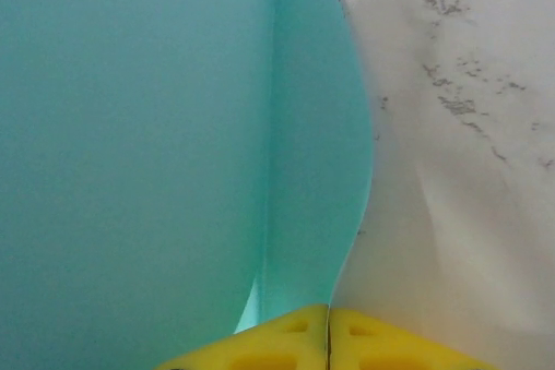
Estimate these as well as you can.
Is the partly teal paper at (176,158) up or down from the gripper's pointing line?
up
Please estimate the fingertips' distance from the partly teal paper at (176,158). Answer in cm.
4.9
